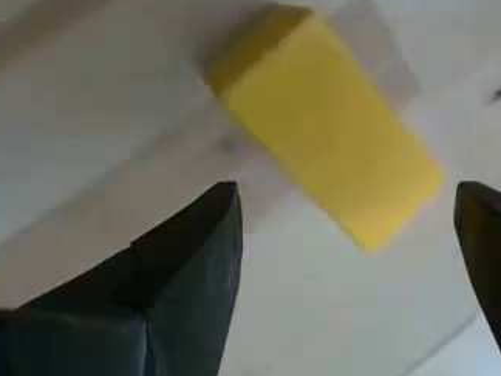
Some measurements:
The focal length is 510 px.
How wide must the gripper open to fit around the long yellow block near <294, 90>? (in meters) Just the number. 0.029
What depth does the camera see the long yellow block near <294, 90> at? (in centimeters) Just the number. 11.6
